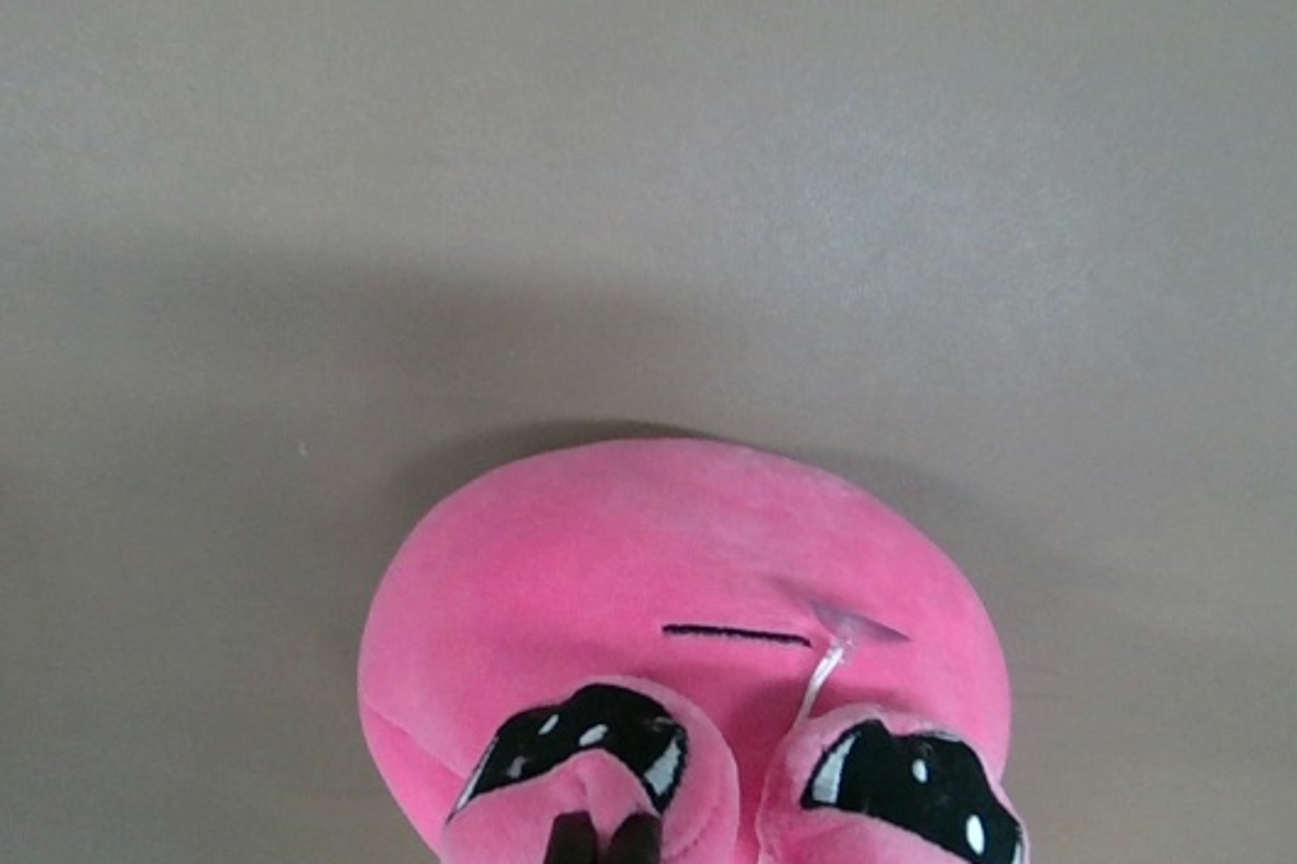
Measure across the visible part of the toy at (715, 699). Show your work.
Real span ≈ 16.7 cm
Edges: (365, 630), (1003, 757)
Apparent span = √((1003 - 365)² + (757 - 630)²) = 651 px
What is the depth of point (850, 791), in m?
0.179
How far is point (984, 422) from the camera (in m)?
0.327
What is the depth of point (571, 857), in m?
0.143
